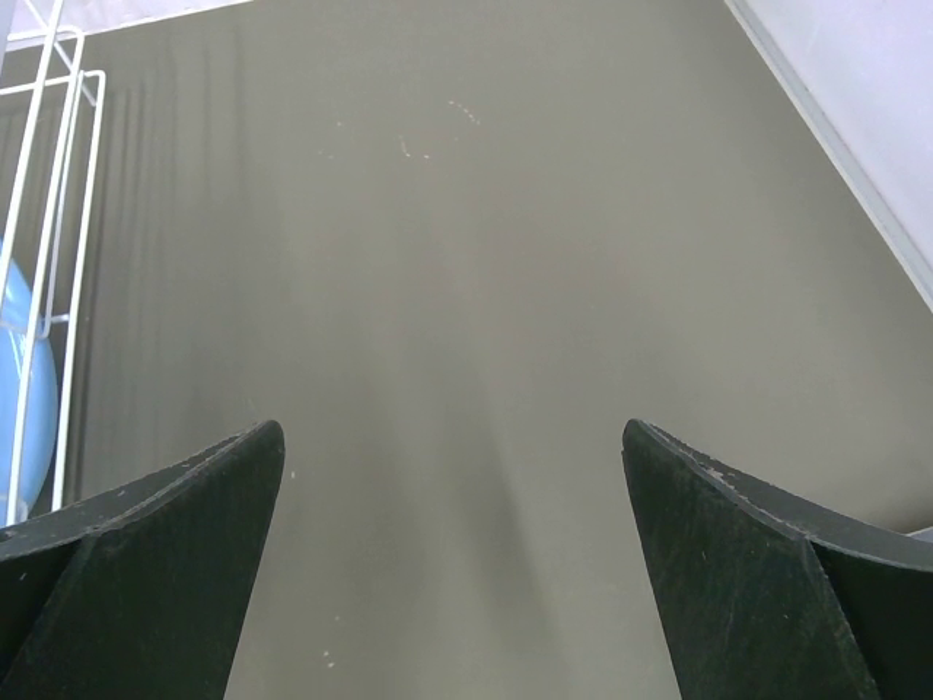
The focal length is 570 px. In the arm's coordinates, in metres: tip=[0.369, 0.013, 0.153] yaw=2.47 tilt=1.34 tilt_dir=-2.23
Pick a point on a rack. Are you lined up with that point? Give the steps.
Rack: pixel (85, 86)
Going straight down, the gripper lands at: (477, 526)
Gap right in the image: about -0.276 m
Gap up in the image: about 0.303 m
Image right, in the arm's axes = (cos(yaw), sin(yaw)) = (cos(2.47), sin(2.47)) = (-0.783, 0.622)
Image up, in the arm's axes = (-sin(yaw), cos(yaw)) = (-0.622, -0.783)
Move = gap right * image right + gap up * image up = -0.276 * (-0.783, 0.622) + 0.303 * (-0.622, -0.783) = (0.028, -0.409) m
Goal = tip + move = (0.369, 0.013) + (0.028, -0.409) = (0.397, -0.396) m
Distance to move = sqrt(0.028^2 + (-0.409)^2) = 0.410 m
Lined up (within 0.02 m)? 0.410 >= 0.02, so no
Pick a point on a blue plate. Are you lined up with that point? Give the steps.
Blue plate: pixel (44, 390)
Going straight down, the gripper lands at: (477, 526)
Gap right in the image: about -0.222 m
Gap up in the image: about 0.066 m
Image right, in the arm's axes = (cos(yaw), sin(yaw)) = (cos(2.47), sin(2.47)) = (-0.783, 0.622)
Image up, in the arm's axes = (-sin(yaw), cos(yaw)) = (-0.622, -0.783)
Move = gap right * image right + gap up * image up = -0.222 * (-0.783, 0.622) + 0.066 * (-0.622, -0.783) = (0.133, -0.190) m
Goal = tip + move = (0.369, 0.013) + (0.133, -0.190) = (0.502, -0.177) m
Distance to move = sqrt(0.133^2 + (-0.190)^2) = 0.232 m
Lined up (within 0.02 m)? 0.232 >= 0.02, so no
